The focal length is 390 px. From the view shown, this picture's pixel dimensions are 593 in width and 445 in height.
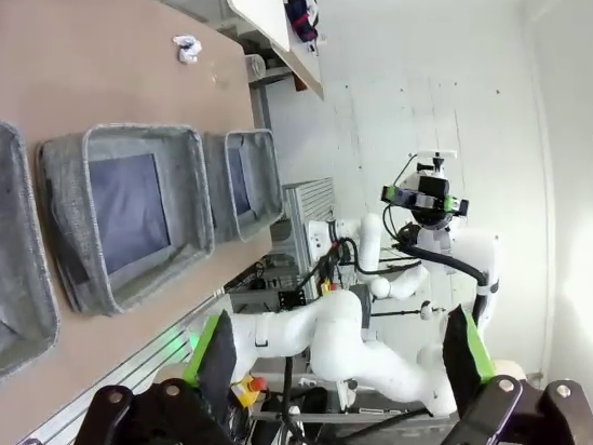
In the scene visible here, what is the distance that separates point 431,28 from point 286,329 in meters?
3.26

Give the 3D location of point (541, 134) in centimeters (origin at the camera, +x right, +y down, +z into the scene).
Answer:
(220.2, -79.6, 299.9)

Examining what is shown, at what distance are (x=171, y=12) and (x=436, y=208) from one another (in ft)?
2.12

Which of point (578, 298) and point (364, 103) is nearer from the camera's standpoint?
point (578, 298)

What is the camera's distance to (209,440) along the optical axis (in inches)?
3.20

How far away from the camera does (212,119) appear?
85.0 centimetres

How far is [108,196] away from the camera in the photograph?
51.6cm

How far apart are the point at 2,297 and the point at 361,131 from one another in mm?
3458

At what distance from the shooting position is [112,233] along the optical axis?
51.8 centimetres

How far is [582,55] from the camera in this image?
78.38 inches

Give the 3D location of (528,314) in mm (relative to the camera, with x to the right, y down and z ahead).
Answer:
(2269, 919, 3317)

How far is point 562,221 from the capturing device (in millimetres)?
2847

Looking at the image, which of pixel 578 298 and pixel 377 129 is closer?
pixel 578 298

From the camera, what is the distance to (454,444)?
0.07 m

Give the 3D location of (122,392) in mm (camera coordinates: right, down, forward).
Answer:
(-48, 46, 93)

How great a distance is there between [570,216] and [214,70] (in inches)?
119.18

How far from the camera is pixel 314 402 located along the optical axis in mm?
2209

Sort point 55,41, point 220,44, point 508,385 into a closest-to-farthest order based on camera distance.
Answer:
point 508,385, point 55,41, point 220,44

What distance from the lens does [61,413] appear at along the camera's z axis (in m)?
0.51

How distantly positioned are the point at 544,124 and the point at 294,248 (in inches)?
101.70

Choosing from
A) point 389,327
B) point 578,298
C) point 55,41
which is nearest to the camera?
point 55,41

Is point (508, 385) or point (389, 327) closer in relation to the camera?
point (508, 385)

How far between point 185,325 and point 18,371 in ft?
2.17
